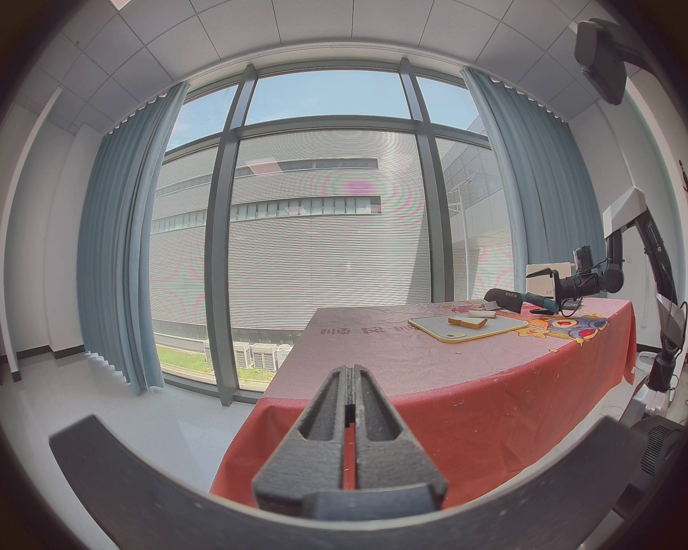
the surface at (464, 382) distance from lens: 17.0 cm
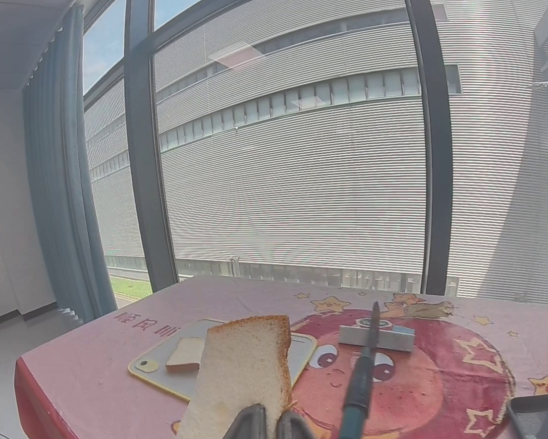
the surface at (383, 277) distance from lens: 101.1 cm
